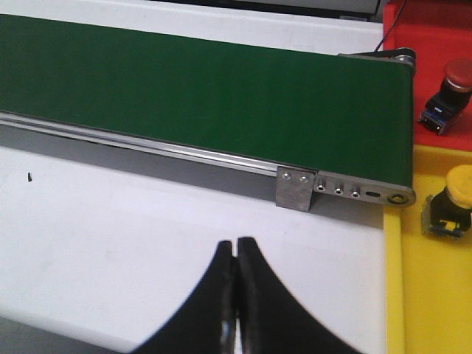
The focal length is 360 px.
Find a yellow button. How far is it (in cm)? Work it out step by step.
Pixel: (459, 176)
Edges: (459, 166), (459, 206)
Apparent size = 206 − 166 = 40 px
Physical size ≈ 3.2 cm
Depth = focal length × physical size / apparent size = 360 × 3.2 / 40 = 28.8 cm
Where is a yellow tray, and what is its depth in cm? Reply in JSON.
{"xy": [428, 267], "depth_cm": 32.2}
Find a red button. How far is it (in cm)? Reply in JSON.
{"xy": [458, 69], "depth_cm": 35.1}
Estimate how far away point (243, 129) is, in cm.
33.7
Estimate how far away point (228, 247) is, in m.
0.111
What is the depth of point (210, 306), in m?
0.076
